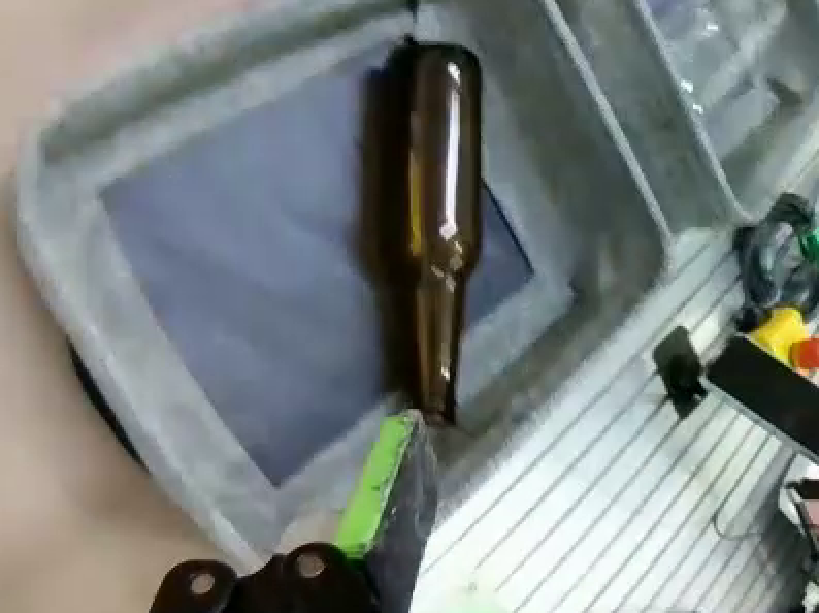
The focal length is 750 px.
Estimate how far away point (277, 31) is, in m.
0.33
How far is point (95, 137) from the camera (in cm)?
28.9
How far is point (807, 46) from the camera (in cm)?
63.3
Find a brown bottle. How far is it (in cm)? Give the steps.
Position in the image: (444, 71)
Edges: (443, 46), (443, 420)
Size in pixels = 420 - 46 = 374 px
Real size ~ 19.0 cm
Depth = focal length * real size / size in pixels = 750 * 19.0 / 374 = 38.1 cm
